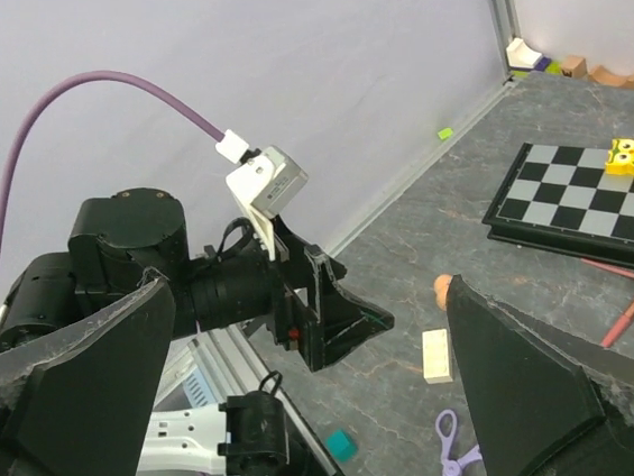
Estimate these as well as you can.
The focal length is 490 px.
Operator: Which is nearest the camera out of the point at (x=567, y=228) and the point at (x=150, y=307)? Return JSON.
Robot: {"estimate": "point at (x=150, y=307)"}
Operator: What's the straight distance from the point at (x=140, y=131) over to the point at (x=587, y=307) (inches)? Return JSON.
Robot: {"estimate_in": 23.9}
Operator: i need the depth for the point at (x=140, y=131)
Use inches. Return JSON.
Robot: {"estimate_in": 25.6}
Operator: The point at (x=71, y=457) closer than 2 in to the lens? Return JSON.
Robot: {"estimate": false}
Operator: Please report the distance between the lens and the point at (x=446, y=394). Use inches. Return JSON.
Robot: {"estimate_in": 23.3}
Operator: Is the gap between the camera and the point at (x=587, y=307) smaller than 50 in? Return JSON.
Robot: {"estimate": true}
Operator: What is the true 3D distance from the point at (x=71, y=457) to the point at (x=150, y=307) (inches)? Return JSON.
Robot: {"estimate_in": 1.8}
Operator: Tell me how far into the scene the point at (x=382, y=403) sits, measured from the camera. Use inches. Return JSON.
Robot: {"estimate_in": 24.5}
